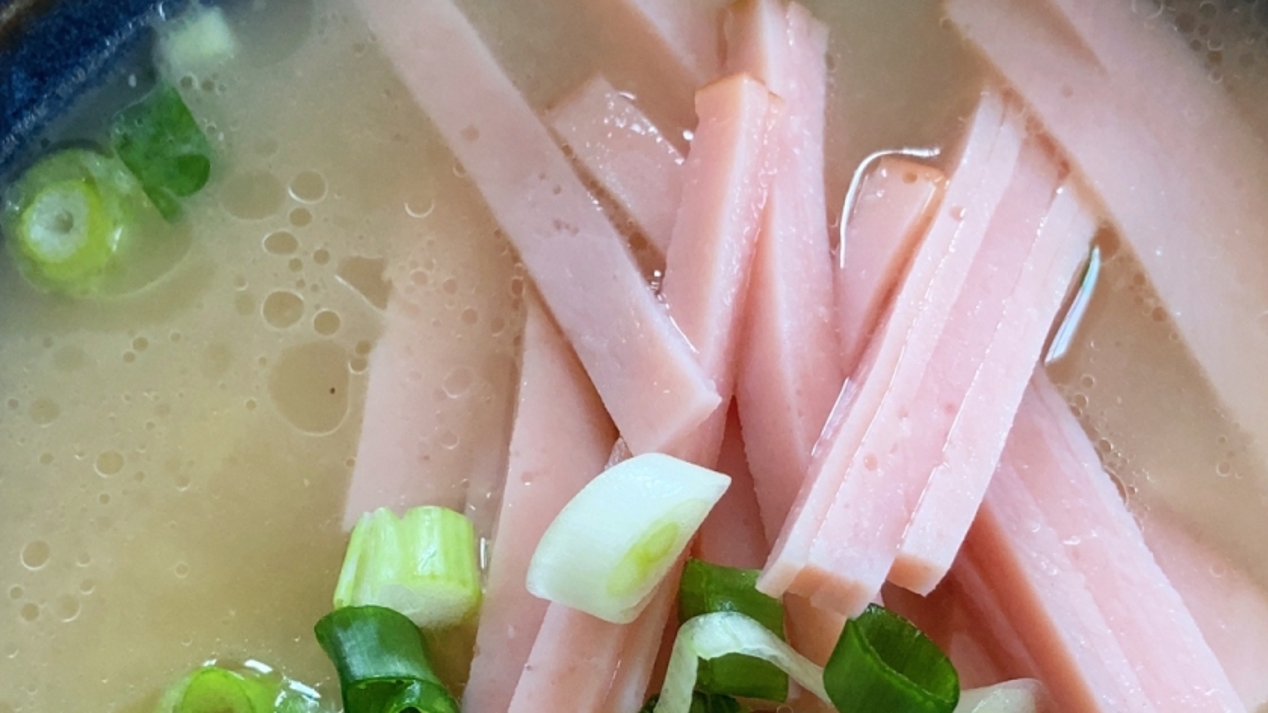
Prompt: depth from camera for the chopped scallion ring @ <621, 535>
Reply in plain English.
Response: The range from the camera to the chopped scallion ring @ <621, 535> is 26.6 cm.

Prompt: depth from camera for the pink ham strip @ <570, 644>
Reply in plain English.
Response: The range from the camera to the pink ham strip @ <570, 644> is 27.0 cm.

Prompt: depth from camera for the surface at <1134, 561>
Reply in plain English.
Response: The range from the camera to the surface at <1134, 561> is 27.7 cm.

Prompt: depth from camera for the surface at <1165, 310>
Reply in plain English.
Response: The range from the camera to the surface at <1165, 310> is 28.6 cm.

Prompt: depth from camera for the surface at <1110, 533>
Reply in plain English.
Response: The range from the camera to the surface at <1110, 533> is 27.7 cm.

